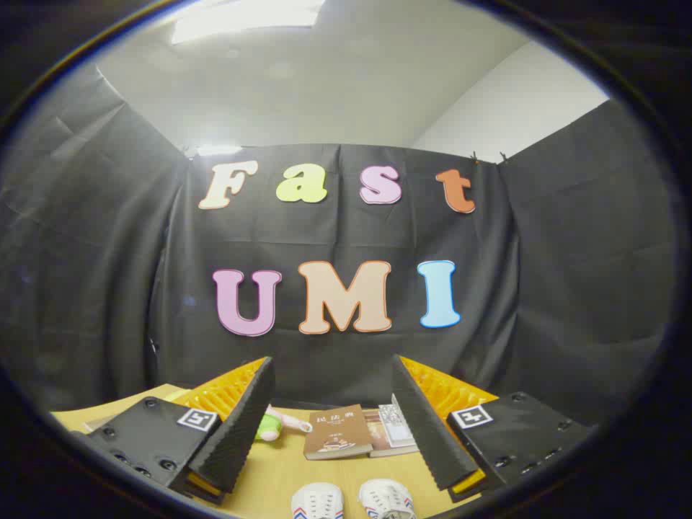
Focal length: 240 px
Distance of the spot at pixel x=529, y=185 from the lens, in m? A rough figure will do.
Its depth is about 0.86 meters.
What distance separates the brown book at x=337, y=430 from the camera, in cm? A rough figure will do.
Maybe 48 centimeters.
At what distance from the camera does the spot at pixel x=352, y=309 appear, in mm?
Looks like 932 millimeters.
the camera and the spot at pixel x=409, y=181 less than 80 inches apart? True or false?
true
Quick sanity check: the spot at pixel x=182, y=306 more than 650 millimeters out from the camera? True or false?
true
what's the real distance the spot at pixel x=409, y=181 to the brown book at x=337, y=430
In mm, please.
Roughly 1249 millimeters.
